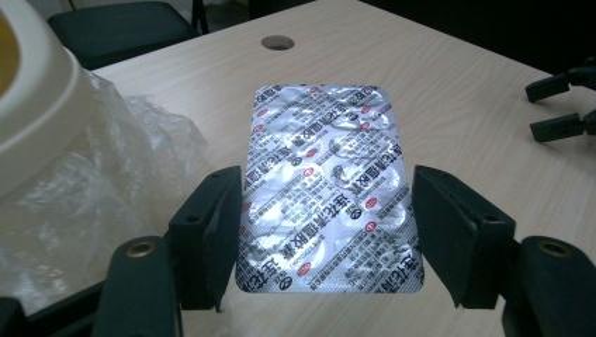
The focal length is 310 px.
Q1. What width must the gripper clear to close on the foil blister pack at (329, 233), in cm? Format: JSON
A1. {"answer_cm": 5.3}

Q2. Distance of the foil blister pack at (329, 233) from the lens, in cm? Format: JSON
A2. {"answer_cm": 9.1}

